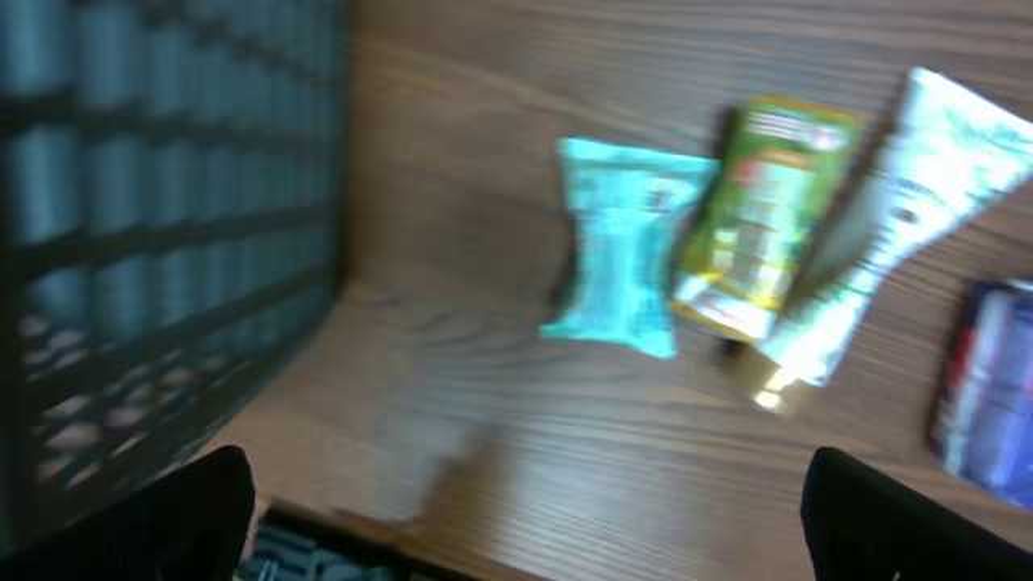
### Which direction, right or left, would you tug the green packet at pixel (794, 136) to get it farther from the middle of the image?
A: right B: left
A

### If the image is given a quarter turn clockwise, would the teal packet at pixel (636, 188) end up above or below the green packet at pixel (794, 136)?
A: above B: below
A

